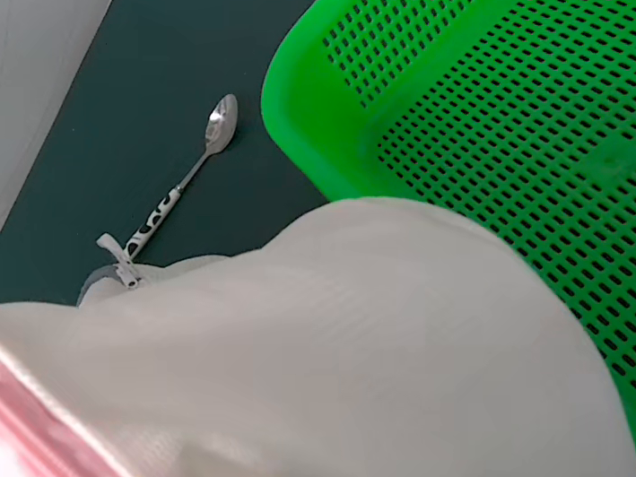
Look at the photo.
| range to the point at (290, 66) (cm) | 45.3 |
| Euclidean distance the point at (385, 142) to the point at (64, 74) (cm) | 49.5 |
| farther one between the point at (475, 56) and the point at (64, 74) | point at (64, 74) |
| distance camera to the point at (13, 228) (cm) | 70.8 |
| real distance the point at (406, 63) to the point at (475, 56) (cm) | 4.8 |
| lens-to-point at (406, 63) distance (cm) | 50.8 |
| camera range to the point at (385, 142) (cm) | 50.7 |
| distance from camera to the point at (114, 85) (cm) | 73.4 |
